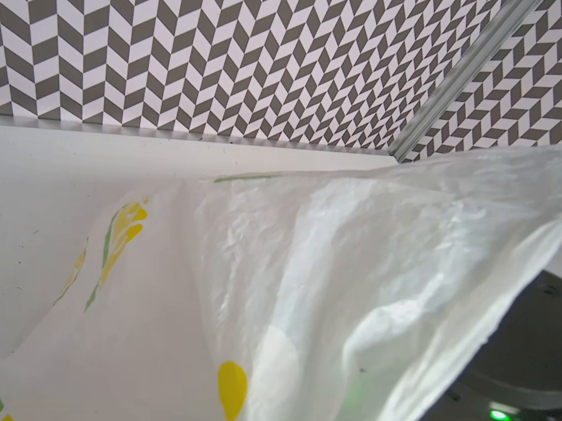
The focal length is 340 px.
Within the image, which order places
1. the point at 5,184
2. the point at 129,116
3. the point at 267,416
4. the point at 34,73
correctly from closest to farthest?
1. the point at 267,416
2. the point at 5,184
3. the point at 34,73
4. the point at 129,116

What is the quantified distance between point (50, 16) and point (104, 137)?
0.122 metres

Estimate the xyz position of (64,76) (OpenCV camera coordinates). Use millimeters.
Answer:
(-252, -143, 396)

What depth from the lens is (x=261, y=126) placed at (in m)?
0.607

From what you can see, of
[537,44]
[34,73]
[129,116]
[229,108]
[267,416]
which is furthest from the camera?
[537,44]

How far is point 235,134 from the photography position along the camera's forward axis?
592 mm

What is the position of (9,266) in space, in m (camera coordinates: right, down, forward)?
(-0.247, 0.047, 0.280)

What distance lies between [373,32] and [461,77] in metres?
0.283

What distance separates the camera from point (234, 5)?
0.448 meters

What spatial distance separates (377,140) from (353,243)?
0.774 m

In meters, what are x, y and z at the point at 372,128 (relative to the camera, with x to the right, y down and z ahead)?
(0.189, -0.153, 0.776)

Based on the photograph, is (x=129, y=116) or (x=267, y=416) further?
(x=129, y=116)

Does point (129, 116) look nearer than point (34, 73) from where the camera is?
No

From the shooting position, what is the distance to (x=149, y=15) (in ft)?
1.328

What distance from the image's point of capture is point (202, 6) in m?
0.429

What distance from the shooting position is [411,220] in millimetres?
81

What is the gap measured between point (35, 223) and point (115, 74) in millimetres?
201

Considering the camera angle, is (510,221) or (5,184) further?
(5,184)

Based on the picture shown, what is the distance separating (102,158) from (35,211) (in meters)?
0.108

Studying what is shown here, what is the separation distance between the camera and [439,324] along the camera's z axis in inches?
2.63

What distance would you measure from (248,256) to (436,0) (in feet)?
2.156

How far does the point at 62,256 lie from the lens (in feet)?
1.026

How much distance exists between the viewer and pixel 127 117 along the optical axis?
46.7 centimetres
